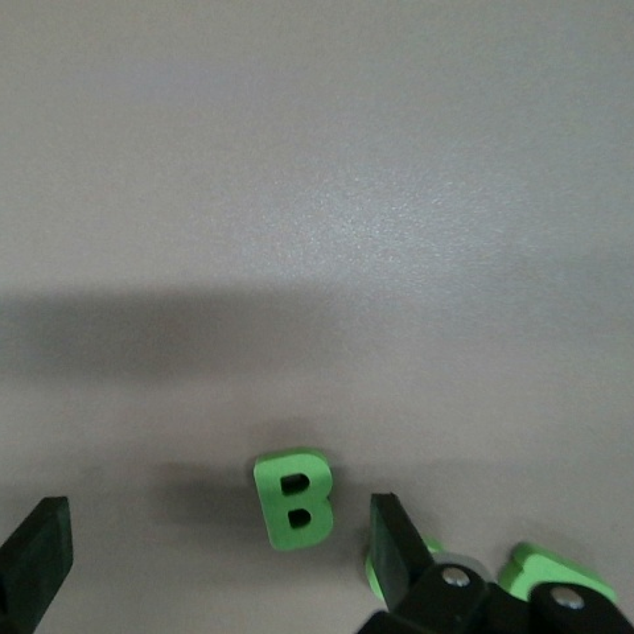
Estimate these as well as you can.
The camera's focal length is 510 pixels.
Not the length, the width: how wide is the small green letter near x=295, y=476 (millimeters)?
About 23 mm
How long is the small green letter near x=295, y=476 please (millimeters)?
About 32 mm
depth from camera for the small green letter near x=295, y=476
[millimeters]
About 171 mm
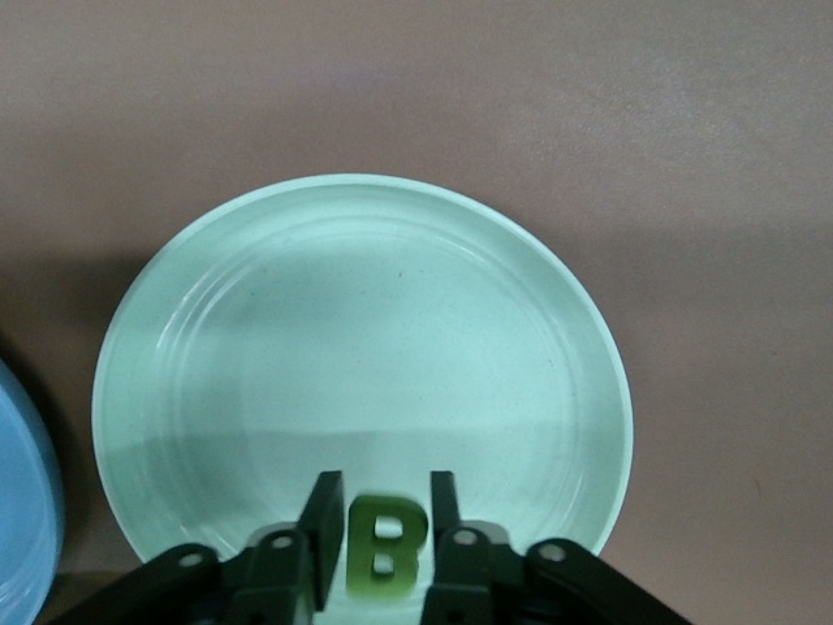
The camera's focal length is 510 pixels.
Not the length, the width: how wide is the looped green letter near x=371, y=580 (millimeters)?
About 21 mm
How long is the looped green letter near x=371, y=580 please (millimeters)?
About 29 mm
depth from camera for the green plate near x=368, y=326
[millimeters]
About 199 mm
